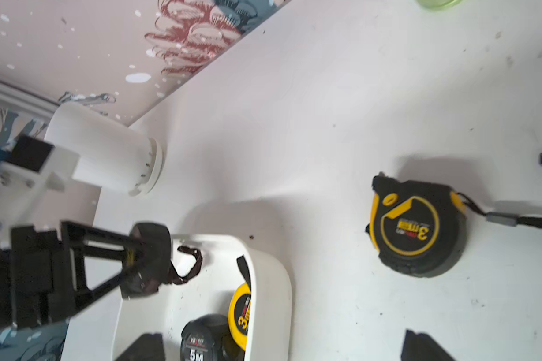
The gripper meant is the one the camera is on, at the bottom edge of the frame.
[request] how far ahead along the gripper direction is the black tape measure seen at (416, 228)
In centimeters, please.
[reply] about 10.3 centimeters
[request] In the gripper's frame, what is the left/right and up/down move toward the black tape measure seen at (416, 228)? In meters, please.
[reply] right: 0.089 meters, down: 0.029 meters
